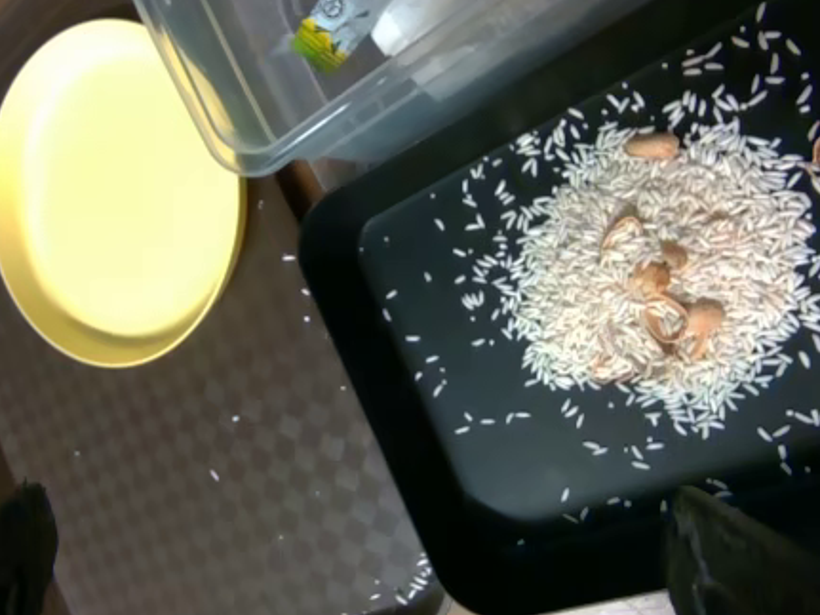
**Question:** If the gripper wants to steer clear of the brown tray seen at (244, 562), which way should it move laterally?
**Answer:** Right.

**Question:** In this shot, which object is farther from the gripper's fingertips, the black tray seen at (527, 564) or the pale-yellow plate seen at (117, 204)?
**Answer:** The pale-yellow plate.

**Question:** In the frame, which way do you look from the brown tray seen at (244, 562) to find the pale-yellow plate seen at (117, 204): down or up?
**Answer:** Up.

